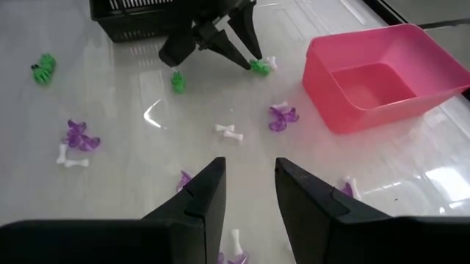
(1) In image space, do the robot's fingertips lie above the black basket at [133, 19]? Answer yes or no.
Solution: No.
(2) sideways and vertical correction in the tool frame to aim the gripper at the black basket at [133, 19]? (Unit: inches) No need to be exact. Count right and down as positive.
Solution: [-6, -3]
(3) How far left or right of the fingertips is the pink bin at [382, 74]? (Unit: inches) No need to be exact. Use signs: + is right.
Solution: +9
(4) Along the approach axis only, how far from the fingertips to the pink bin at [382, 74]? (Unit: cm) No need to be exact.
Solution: 30
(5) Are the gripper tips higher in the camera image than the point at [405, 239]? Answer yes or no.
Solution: Yes.
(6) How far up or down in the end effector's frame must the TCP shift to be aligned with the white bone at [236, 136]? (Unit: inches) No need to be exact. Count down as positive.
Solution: +2
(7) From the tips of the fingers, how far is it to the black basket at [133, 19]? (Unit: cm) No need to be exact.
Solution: 35
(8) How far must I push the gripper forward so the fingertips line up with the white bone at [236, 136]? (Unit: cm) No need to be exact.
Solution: 19
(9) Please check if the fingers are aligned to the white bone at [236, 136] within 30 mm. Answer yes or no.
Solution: No.
